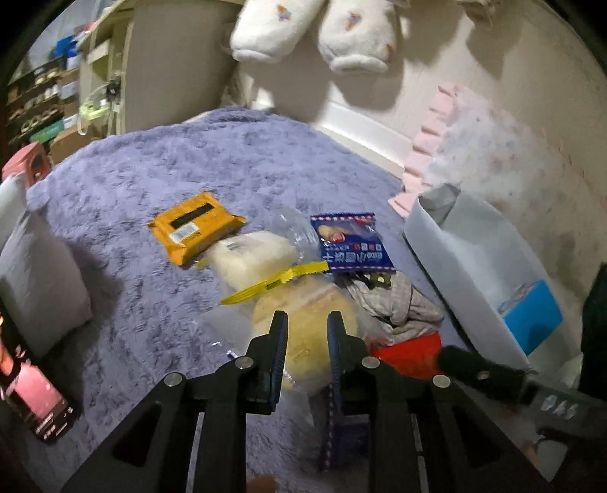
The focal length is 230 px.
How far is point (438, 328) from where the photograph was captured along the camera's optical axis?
237mm

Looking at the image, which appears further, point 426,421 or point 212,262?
point 212,262

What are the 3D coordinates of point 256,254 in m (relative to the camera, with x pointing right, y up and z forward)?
(-0.044, 0.003, 0.194)

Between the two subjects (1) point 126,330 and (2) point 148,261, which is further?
(2) point 148,261

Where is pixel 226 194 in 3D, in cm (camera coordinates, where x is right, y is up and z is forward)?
(-10.7, 8.4, 28.5)

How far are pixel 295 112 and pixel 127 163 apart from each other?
42.8 cm

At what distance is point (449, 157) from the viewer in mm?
329

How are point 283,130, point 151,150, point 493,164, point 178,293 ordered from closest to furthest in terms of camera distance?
point 178,293
point 493,164
point 151,150
point 283,130

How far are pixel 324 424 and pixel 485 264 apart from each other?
327mm

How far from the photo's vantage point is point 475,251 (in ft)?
1.004

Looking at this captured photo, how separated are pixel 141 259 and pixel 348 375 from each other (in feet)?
0.732

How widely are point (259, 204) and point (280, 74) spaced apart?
17.52 inches

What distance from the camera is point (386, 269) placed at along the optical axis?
8.79 inches

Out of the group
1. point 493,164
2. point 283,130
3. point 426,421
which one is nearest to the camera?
point 426,421

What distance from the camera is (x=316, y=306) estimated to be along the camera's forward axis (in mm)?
177

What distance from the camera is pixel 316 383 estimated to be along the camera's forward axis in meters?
0.152

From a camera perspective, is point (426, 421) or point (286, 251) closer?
point (426, 421)

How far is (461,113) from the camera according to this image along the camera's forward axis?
0.281 metres

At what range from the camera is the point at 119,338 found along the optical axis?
0.139 metres

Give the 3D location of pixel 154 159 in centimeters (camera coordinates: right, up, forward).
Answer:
(-25.1, 16.2, 29.4)

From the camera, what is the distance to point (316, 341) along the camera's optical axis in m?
0.157

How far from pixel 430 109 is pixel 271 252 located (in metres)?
0.417

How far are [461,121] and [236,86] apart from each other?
0.576 meters
